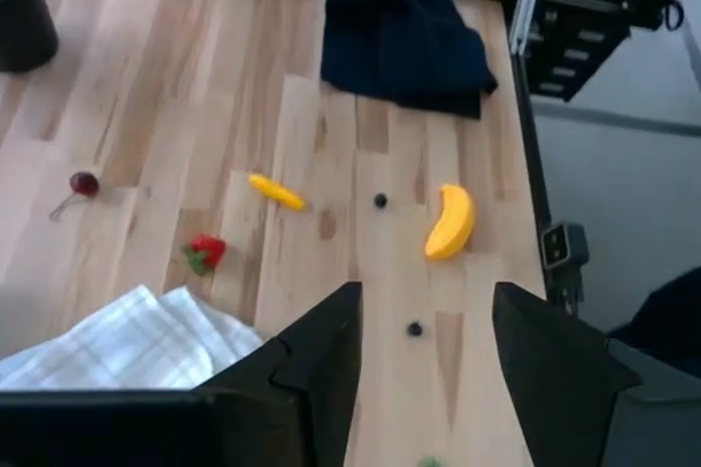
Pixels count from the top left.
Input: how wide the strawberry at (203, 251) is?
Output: 3.7 centimetres
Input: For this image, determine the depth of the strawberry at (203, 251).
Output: 40.5 centimetres
